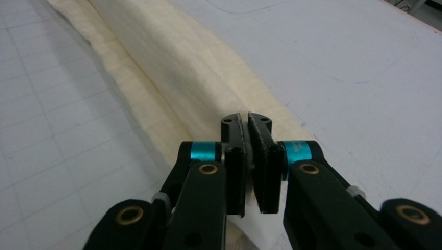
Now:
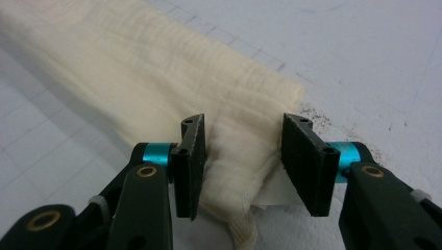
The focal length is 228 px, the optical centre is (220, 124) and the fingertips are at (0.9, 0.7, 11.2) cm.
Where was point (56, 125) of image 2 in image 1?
[102, 126]
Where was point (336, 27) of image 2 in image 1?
[358, 101]
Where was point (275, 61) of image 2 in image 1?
[298, 119]
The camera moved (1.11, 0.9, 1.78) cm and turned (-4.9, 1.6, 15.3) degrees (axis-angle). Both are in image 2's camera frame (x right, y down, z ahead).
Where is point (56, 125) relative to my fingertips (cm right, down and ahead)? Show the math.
Same point in image 1: (102, 126)
Lens distortion: small
Without the rotation = (102, 126) rotated by (4.9, -1.6, -15.3) degrees = (96, 139)
Shift in x = 96 - 56 = 40 px
Pixels from centre = 96 - 220 = -124 px
Depth = (focal length × move right - pixels from centre × move ahead) / shift = (228 × 1.11 - (-124) × 1.78) / 40 = (253.08 - (-220.72)) / 40 = 473.8 / 40 = 11.8 cm
Right of the camera = (x - centre x) × depth / focal length = (56 - 220) × 11.8 / 228 = -8.5 cm
Down from the camera = (y - centre y) × depth / focal length = (125 - 124) × 11.8 / 228 = 0.1 cm
From the fingertips = (right, down, depth) - fingertips = (-8.5, 0.1, 11.8) - (0.9, 0.7, 11.2) = (-9.4, -0.6, 0.6) cm
Between the fingers? no
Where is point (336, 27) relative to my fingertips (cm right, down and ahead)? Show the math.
Same point in image 1: (358, 101)
Lens distortion: small
Without the rotation = (358, 101) rotated by (4.9, -1.6, -15.3) degrees = (339, 47)
Shift in y = 47 - 27 = 20 px
Pixels from centre = 47 - 124 = -77 px
Depth = (focal length × move down - pixels from centre × move ahead) / shift = (228 × 0.9 - (-77) × 1.78) / 20 = (205.2 - (-137.06)) / 20 = 342.26 / 20 = 17.1 cm
Right of the camera ≈ 8.8 cm
Down from the camera ≈ -7.4 cm
From the fingertips = (right, down, depth) - fingertips = (8.8, -7.4, 17.1) - (0.9, 0.7, 11.2) = (7.9, -8.1, 5.9) cm
Between the fingers? no
